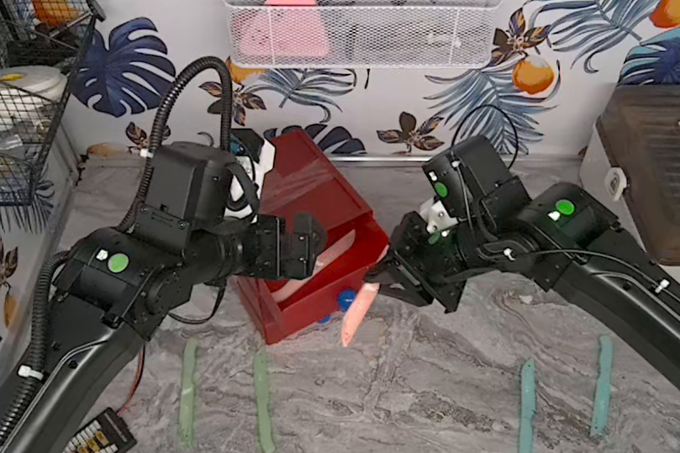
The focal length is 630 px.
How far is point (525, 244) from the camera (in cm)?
51.0
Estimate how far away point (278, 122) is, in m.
1.212
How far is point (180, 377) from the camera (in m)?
0.949
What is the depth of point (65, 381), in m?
0.432
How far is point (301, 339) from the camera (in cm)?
99.4
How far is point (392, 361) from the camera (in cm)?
97.0
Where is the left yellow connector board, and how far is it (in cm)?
(122, 439), 87.6 cm
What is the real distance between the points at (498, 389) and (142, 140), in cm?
82.6
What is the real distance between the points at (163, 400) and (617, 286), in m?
0.680
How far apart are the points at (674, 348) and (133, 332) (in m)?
0.402
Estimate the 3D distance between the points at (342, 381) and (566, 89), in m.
0.667
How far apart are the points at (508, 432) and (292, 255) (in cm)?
47.6
